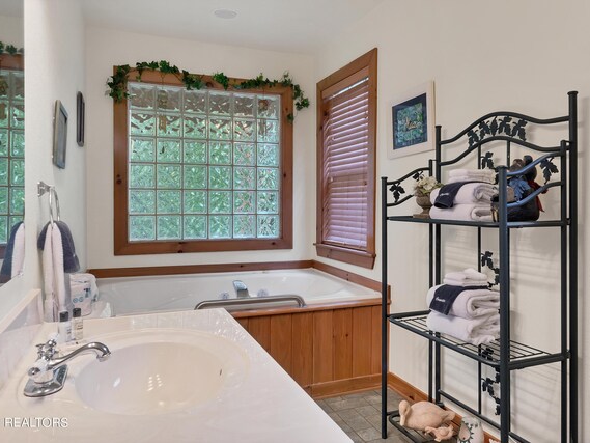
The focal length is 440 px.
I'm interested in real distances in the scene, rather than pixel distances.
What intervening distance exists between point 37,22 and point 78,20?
59.0 inches

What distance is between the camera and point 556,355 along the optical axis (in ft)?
5.24

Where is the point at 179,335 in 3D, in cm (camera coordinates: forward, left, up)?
(140, 36, -36)

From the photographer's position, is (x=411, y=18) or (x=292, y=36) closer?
(x=411, y=18)

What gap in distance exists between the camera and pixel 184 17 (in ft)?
10.5

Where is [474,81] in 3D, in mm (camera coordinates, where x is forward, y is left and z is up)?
(2119, -873, 681)

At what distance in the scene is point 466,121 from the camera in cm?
218

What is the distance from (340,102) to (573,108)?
2.14 meters

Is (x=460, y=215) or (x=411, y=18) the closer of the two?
(x=460, y=215)

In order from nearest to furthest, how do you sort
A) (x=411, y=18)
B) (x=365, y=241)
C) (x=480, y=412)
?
(x=480, y=412) → (x=411, y=18) → (x=365, y=241)

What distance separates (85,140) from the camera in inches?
134

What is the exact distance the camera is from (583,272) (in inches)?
62.8

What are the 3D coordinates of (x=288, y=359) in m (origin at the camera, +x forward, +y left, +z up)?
(2.62, 0.04, -0.82)

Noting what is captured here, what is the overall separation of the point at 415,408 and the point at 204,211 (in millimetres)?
2324

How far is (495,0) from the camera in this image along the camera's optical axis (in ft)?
6.53

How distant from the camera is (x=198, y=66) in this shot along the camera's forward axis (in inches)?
145

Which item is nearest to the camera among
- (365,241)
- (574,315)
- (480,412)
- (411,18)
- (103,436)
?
(103,436)

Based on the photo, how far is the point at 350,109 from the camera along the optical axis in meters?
3.35

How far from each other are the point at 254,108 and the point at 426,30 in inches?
70.0

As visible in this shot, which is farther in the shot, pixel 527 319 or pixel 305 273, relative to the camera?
pixel 305 273

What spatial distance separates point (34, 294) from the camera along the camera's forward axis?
1.49 metres

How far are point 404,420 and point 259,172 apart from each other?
7.93ft

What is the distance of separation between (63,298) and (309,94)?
2.80 meters
